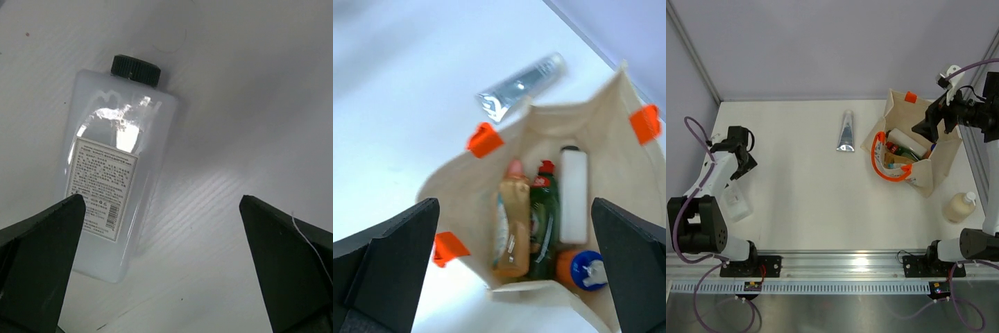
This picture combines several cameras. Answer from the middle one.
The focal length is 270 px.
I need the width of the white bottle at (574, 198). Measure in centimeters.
roughly 4.5 cm
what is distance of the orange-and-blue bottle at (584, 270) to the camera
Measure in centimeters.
roughly 37.8 cm
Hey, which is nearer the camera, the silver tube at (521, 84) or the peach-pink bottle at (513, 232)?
the peach-pink bottle
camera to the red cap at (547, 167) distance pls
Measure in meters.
roughly 0.482 m
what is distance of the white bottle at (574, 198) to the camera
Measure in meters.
roughly 0.451 m
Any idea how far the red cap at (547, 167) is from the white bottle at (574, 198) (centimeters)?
roughly 7.2 cm
